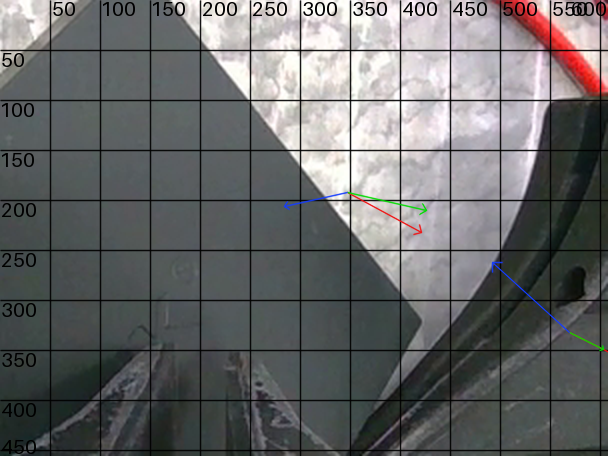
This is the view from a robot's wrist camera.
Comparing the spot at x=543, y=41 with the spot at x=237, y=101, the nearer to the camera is the spot at x=237, y=101.
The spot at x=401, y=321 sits 19.1 cm from the camera.
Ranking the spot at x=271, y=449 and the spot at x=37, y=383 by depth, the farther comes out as the spot at x=37, y=383.
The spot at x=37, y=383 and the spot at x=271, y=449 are 5.5 cm apart.
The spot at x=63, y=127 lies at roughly 14.4 cm from the camera.
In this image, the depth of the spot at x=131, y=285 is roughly 14.8 cm.
